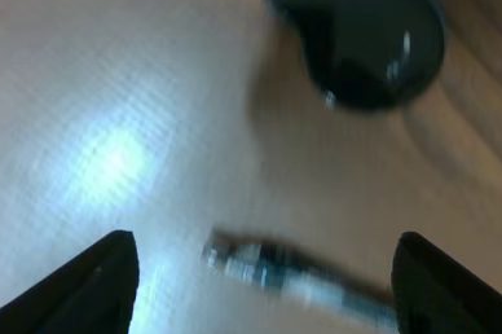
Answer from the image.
- How far forward of the tool tip is the point at 290,276, along the tool axis? Use a full sentence.
- Counting only the direction the gripper points, the point at 290,276 is ahead of the jaw tips by 0.048 m.
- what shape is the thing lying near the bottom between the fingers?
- It's long and thin, like a stick.
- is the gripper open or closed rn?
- It's open, with the two fingers apart.
- How much should the hand move in the plane perpendicular to the gripper's axis to point right at the point at 290,276? Use a full sentence.
- To face the point at 290,276 head-on, the hand should translate 0.012 m right and 0.061 m down.
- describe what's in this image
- A blurry close-up of a brownish surface with a bright glare on the left, a dark glossy object at the top, a thin stick-like object with dark and light sections near the bottom, and two black gripper fingers at the lower corners.
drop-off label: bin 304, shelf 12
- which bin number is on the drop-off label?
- It's bin 304.
